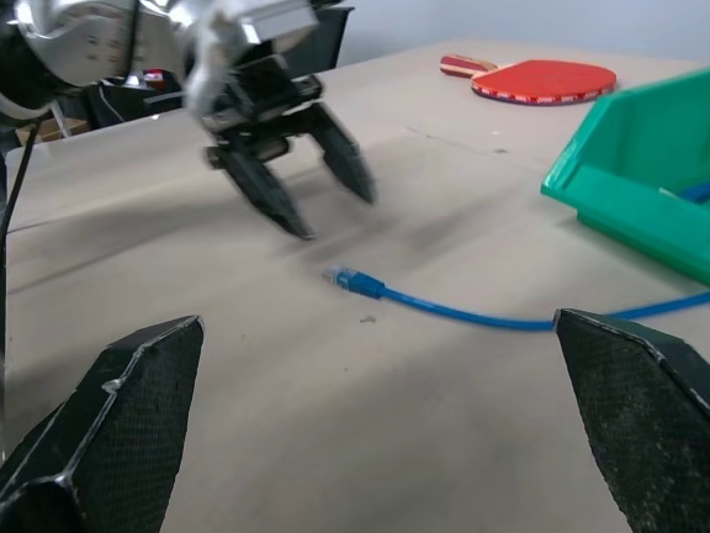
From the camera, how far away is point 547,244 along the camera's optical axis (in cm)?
29.8

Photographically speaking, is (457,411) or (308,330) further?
(308,330)

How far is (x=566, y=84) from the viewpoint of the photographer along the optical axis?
0.555 meters

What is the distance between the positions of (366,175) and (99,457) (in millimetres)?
277

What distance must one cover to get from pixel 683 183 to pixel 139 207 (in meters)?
0.408

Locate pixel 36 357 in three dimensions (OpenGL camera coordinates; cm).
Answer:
(-17.5, -5.0, -25.6)

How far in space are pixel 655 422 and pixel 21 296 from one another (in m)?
0.355

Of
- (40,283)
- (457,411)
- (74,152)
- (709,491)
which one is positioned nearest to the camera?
(709,491)

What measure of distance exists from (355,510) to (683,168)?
295mm

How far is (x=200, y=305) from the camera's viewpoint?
27.8cm

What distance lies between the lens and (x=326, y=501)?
0.171 metres

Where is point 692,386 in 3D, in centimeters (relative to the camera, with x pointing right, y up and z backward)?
(4.5, -1.6, -6.6)

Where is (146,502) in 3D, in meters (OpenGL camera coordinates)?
(-0.031, -0.035, -0.070)

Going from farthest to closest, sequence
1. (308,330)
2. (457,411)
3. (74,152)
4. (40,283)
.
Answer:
(74,152), (40,283), (308,330), (457,411)

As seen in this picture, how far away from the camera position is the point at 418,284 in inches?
10.93

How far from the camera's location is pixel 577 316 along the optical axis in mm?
94

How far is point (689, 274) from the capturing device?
10.25 inches

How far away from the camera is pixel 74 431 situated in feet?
0.194

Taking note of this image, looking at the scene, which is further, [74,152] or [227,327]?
[74,152]

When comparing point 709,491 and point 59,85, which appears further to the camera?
point 59,85

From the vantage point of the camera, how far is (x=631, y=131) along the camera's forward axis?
0.293 m

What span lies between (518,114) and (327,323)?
37.4 centimetres

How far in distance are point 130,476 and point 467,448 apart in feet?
0.478
